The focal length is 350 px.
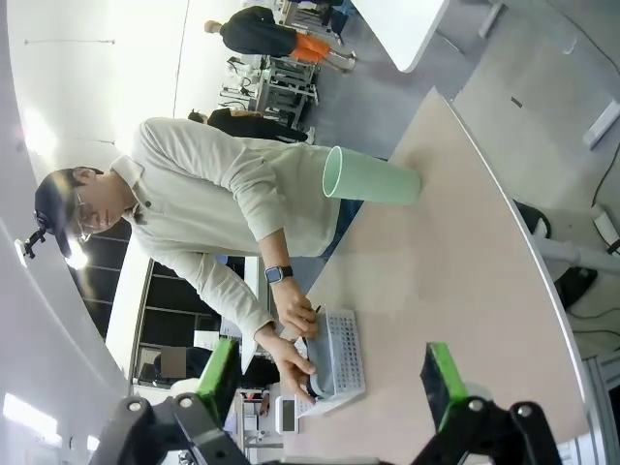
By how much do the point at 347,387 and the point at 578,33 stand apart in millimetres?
1602

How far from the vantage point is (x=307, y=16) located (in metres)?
3.69

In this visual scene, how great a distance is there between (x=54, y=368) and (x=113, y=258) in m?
3.64

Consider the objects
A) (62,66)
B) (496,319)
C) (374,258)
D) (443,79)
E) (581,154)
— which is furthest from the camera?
(62,66)

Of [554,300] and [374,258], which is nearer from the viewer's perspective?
[554,300]

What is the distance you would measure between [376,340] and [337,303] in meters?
0.23

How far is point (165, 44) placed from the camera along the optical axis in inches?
173.13

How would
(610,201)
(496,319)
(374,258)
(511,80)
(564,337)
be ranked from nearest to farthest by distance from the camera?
(564,337) < (496,319) < (374,258) < (610,201) < (511,80)

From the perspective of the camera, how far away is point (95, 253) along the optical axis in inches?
213.96

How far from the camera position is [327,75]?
4.53m

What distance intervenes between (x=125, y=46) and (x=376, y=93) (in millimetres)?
3794

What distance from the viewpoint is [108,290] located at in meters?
5.43

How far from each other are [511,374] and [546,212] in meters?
1.14

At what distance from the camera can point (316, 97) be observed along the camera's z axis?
474.3 cm

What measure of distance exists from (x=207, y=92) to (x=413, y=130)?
5.45m

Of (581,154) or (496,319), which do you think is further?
(581,154)

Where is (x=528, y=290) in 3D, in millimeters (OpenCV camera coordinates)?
(254, 57, 351)

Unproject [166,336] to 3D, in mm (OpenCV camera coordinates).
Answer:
(-2741, 1816, 6123)

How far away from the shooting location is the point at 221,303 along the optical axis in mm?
923

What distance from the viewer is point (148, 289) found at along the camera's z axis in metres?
6.08

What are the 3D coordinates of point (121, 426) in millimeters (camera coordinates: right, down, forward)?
(-54, 53, 80)

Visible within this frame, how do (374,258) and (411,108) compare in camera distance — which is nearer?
(374,258)

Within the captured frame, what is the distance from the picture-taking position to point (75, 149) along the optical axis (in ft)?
15.00
